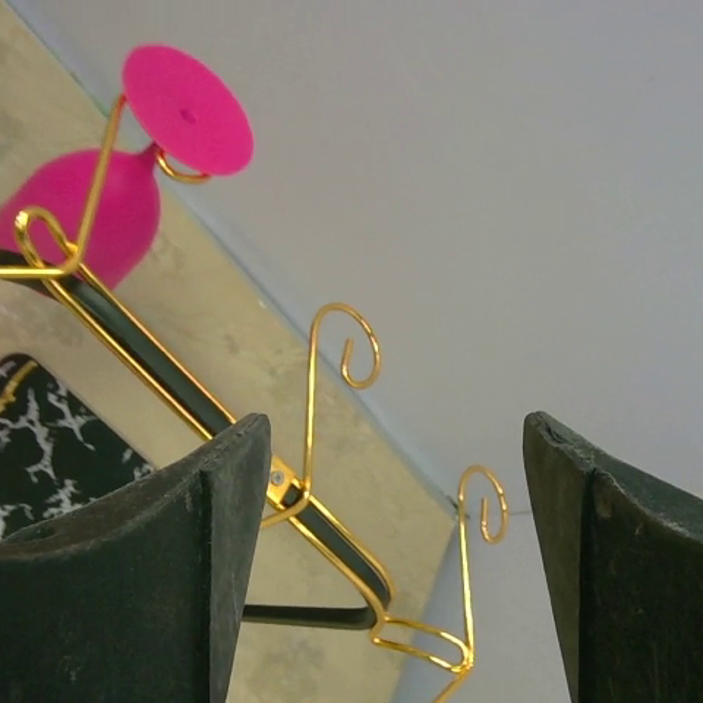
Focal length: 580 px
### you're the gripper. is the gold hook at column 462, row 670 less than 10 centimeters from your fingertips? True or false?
False

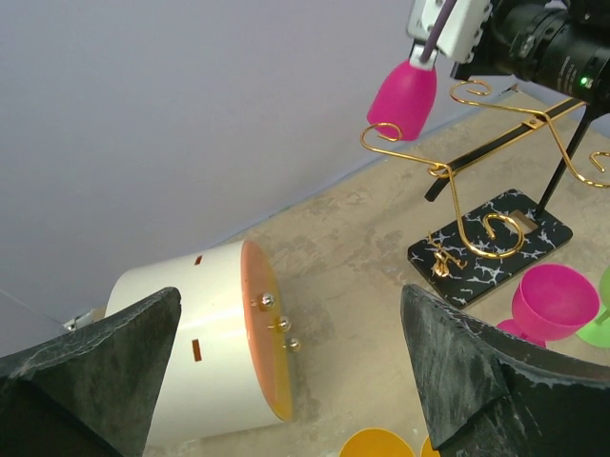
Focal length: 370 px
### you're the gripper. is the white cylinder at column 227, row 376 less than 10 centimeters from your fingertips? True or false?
False

